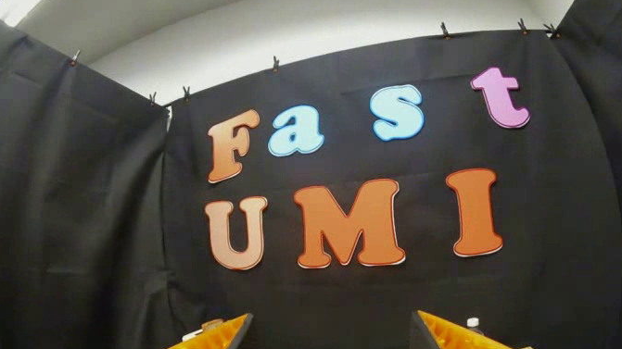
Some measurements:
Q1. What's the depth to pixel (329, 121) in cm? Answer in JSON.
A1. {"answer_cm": 108.7}

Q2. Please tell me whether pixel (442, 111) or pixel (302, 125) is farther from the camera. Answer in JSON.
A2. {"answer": "pixel (302, 125)"}

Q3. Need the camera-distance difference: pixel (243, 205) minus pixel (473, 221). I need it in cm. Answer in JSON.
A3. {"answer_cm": 26.5}

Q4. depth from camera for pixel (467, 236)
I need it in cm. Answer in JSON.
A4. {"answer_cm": 81.4}

